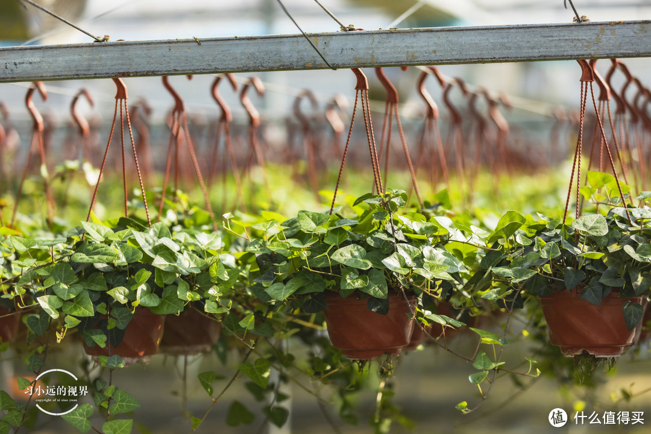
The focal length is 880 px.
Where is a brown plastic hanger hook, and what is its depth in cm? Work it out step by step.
Location: (624, 93)
Edges: (621, 62), (633, 123)
Apparent span = sqrt((633 - 621)^2 + (123 - 62)^2) = 62 px
True span ≈ 13.2 cm
Distance = focal length * true span / apparent span = 880 * 13.2 / 62 = 187.4 cm
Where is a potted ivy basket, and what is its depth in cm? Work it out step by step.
Location: (354, 270)
Edges: (246, 249), (452, 278)
Apparent span = sqrt((452 - 246)^2 + (278 - 249)^2) = 208 px
True span ≈ 31.6 cm
Distance = focal length * true span / apparent span = 880 * 31.6 / 208 = 133.7 cm
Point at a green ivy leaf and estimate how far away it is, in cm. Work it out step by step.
Location: (95, 254)
Edges: (71, 257), (116, 253)
Apparent span = sqrt((116 - 71)^2 + (257 - 253)^2) = 45 px
True span ≈ 6.9 cm
Distance = focal length * true span / apparent span = 880 * 6.9 / 45 = 134.9 cm
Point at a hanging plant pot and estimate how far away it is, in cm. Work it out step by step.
Location: (587, 323)
Edges: (543, 313), (634, 335)
Apparent span = sqrt((634 - 543)^2 + (335 - 313)^2) = 94 px
True span ≈ 14.2 cm
Distance = focal length * true span / apparent span = 880 * 14.2 / 94 = 132.9 cm
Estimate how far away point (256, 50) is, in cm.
132.8
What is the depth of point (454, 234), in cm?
137.2
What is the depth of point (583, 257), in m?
1.30
